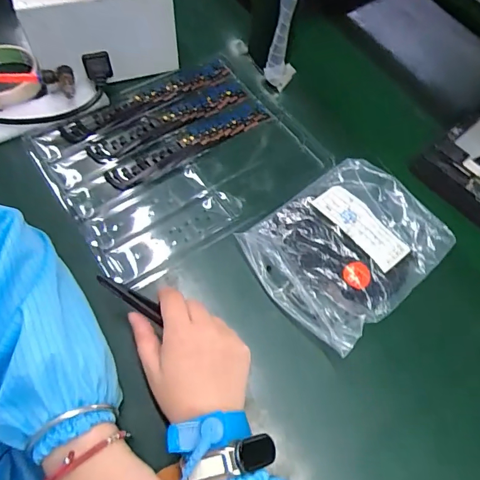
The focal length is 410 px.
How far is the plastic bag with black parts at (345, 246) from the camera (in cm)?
38.9
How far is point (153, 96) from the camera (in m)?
0.477
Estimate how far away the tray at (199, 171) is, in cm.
45.1
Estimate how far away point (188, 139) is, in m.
0.448
